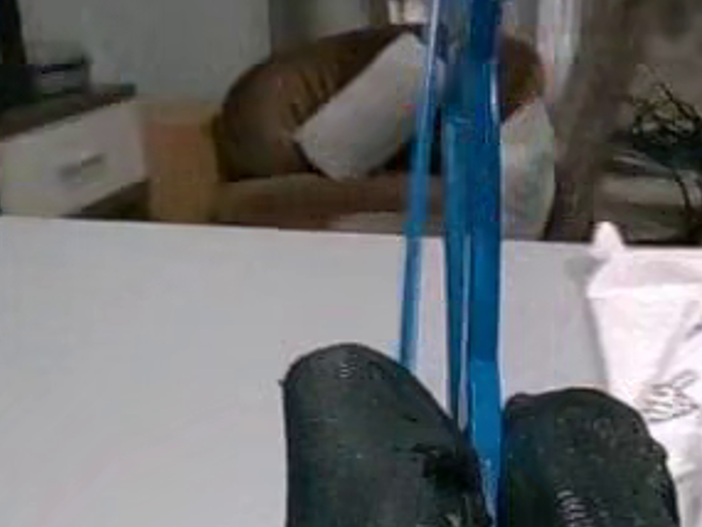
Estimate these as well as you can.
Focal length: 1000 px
As seen in the photo, which lies farther from the camera: pixel 351,478 or pixel 617,360? pixel 617,360
As seen in the photo, which lies farther from the camera: pixel 449,459 or pixel 607,375? pixel 607,375
What distance is pixel 351,397 from the camera at (cm)? 8.6
Check: pixel 634,429 nearer than 13 centimeters to camera? yes
